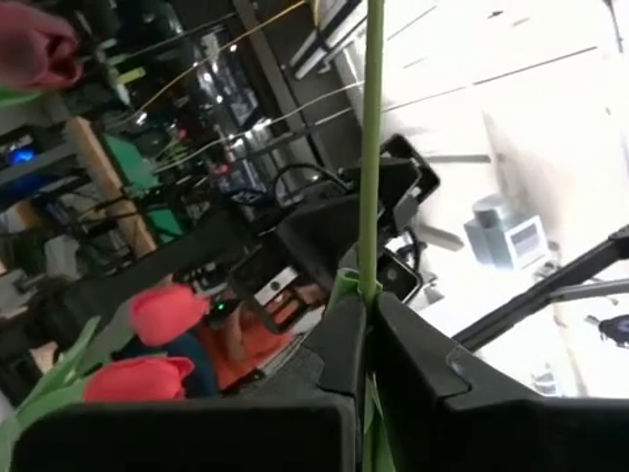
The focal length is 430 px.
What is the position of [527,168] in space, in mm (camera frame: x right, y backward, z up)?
(1523, -2974, 482)

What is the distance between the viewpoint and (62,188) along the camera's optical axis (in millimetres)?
2460

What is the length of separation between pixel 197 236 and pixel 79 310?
18.4 centimetres

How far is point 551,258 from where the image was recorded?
314.7 centimetres

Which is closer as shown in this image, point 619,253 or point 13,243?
point 619,253

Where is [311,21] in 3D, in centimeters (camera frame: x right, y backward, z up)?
(-3.2, -451.6, 227.7)

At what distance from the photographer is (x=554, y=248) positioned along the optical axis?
305.8cm

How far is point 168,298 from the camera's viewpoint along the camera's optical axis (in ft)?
0.91

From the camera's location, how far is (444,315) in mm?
4448

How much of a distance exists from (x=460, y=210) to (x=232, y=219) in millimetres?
3771

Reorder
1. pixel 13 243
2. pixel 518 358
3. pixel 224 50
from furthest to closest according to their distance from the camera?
pixel 224 50, pixel 518 358, pixel 13 243

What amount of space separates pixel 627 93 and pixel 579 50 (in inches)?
26.60

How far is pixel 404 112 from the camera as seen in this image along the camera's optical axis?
430.0 cm

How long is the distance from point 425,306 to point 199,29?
378.2 centimetres

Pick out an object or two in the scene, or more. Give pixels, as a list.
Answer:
- long green stem (371, 131)

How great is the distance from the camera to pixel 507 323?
0.74m

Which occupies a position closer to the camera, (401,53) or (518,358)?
(518,358)

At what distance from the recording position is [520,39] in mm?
2535
